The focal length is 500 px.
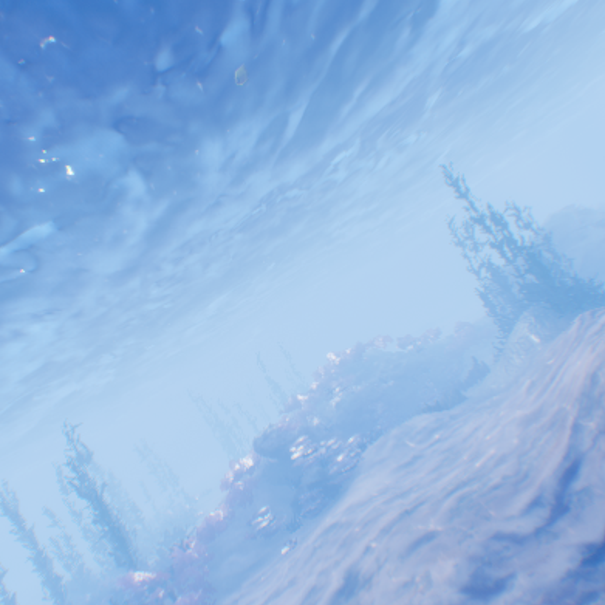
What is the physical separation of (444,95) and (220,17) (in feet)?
58.6

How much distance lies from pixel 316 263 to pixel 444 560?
142ft

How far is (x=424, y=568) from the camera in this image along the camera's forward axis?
912cm

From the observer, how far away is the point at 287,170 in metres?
22.1

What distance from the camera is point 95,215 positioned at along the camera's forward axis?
603 inches

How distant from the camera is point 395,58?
1851 cm

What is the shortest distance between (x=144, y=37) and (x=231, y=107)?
4626mm

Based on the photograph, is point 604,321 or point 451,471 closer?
point 604,321

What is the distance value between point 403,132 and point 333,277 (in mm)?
45759

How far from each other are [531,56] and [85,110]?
88.0ft

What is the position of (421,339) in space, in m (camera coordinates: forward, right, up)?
(33.21, 7.58, -2.48)

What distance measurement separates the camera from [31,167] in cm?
1145

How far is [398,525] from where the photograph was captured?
10.9m

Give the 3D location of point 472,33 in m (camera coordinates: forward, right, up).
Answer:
(20.89, 6.64, 10.71)

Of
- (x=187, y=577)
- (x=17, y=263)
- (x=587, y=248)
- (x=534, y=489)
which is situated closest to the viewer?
(x=534, y=489)

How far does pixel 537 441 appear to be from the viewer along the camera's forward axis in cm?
1059

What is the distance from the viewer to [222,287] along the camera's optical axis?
3529 cm

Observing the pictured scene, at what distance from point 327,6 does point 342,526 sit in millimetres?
13840

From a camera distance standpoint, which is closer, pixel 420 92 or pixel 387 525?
pixel 387 525

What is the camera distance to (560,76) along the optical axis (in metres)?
38.9

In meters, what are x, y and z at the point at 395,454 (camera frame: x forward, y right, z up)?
(16.78, 3.01, -5.09)

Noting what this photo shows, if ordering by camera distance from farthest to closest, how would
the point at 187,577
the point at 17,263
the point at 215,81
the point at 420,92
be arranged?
1. the point at 420,92
2. the point at 187,577
3. the point at 17,263
4. the point at 215,81

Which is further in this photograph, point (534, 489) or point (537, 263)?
point (537, 263)
